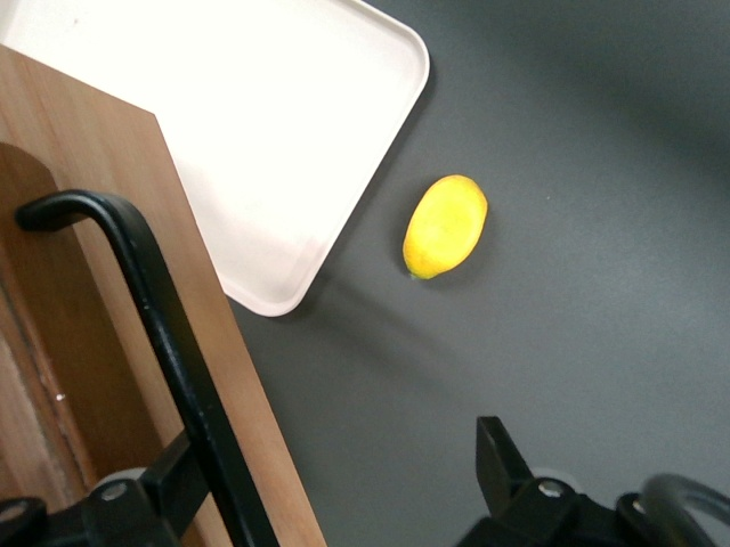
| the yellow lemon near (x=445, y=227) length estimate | 9 cm |
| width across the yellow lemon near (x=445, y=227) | 5 cm |
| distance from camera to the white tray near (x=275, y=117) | 38 cm |
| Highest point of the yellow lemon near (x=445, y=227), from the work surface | 4 cm |
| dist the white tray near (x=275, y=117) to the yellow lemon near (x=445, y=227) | 18 cm |
